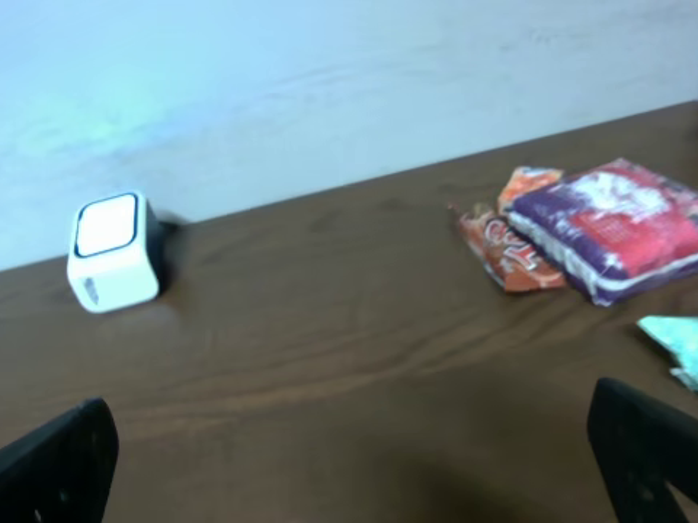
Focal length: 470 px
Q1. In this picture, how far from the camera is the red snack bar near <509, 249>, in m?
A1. approx. 0.428 m

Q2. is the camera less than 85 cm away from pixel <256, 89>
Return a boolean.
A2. true

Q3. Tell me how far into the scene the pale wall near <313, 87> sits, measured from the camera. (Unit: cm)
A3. approx. 57.8 cm

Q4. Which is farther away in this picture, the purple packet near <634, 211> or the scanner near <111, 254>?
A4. the scanner

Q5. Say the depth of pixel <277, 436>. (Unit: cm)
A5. approx. 35.3 cm

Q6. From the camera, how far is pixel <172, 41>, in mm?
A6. approx. 523 mm

